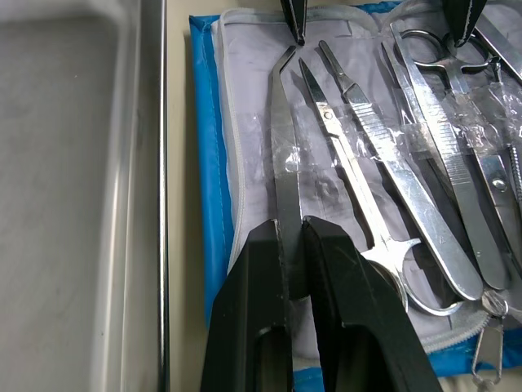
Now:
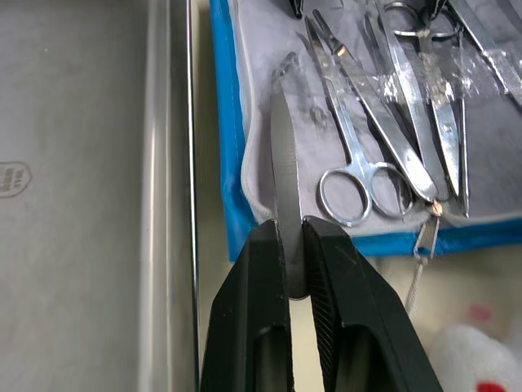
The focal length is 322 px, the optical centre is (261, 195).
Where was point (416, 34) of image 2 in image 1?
[442, 65]
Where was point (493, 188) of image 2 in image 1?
out of view
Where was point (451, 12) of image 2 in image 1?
[480, 41]
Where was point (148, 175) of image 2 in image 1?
[107, 254]
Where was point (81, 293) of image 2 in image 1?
out of view
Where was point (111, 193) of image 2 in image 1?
[56, 281]
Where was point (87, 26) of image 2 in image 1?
[43, 62]
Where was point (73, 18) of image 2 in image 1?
[28, 53]
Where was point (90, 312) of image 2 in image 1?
out of view
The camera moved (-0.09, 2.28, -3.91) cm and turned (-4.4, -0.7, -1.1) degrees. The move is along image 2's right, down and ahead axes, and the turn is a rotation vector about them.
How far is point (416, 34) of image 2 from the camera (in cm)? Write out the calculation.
Match in image 1: (442, 65)
Lens distortion: small
Without the rotation = (442, 65) rotated by (4.4, 0.7, 1.1) degrees = (456, 38)
Parallax in x = 456 − 416 = 40 px
Pixels from centre = 456 − 261 = 195 px
Depth = (focal length × move right − pixels from centre × move ahead) ÷ parallax = (322 × (-0.09) − 195 × (-3.91)) ÷ 40 = (-28.98 − (-762.45)) ÷ 40 = 733.47 ÷ 40 = 18.3 cm
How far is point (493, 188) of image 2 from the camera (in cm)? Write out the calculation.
Match in image 1: out of view, so can't triangulate
Depth by eye ≈ 14.9 cm
